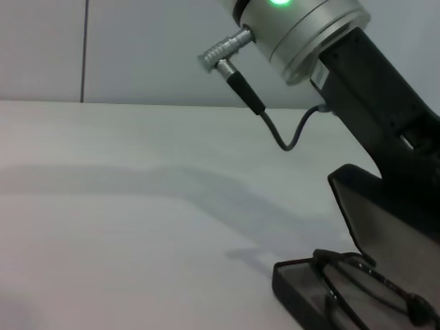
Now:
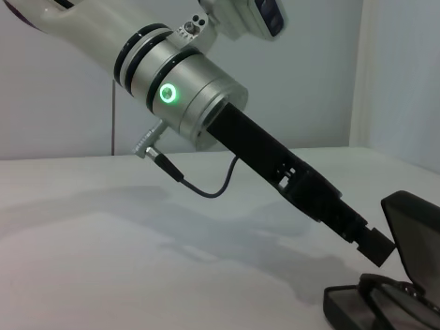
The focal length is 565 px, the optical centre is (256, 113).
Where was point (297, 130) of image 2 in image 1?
[274, 91]
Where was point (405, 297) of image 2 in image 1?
[361, 274]
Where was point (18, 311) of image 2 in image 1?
out of view
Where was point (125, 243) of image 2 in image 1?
[77, 199]
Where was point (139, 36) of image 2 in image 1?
moved
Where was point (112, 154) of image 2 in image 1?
[81, 101]
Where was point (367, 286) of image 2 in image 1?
[320, 262]
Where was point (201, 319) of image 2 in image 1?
[145, 286]
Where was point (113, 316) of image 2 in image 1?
[51, 278]
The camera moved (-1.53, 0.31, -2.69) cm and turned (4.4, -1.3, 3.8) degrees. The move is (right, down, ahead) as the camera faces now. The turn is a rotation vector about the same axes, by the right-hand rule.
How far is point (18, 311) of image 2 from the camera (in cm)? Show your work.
Match in image 1: out of view, so can't triangulate
Depth by eye ≈ 34.4 cm
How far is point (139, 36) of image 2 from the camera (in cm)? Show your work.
Match in image 1: it moved, so can't triangulate
Depth by eye ≈ 34.8 cm
